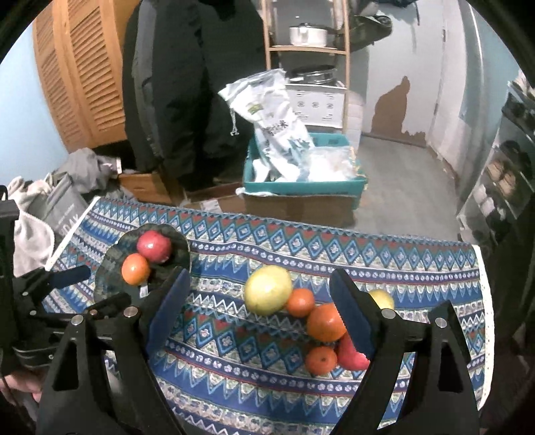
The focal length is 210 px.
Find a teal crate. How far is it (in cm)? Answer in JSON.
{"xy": [351, 187], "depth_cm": 53.0}
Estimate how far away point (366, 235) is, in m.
0.361
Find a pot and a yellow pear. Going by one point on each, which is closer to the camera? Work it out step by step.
Pot: at (318, 74), depth ≈ 65.6 cm
Yellow pear: at (268, 287), depth ≈ 26.9 cm
Depths: 26.9 < 65.6
Closer: yellow pear
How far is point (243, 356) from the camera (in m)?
0.251
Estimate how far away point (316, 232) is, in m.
0.383
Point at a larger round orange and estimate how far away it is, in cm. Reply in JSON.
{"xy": [326, 325], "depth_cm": 24.5}
